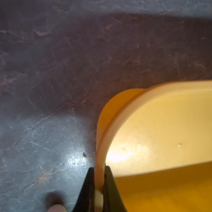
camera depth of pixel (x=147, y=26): 12.4cm
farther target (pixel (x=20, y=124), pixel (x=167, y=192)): Pixel (x=167, y=192)
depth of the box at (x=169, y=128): 15.3cm
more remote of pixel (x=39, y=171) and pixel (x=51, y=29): Pixel (x=39, y=171)
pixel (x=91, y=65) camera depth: 11.9cm
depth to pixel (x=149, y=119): 14.2cm
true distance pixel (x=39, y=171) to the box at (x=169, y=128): 16.2cm
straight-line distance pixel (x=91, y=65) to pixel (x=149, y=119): 8.7cm
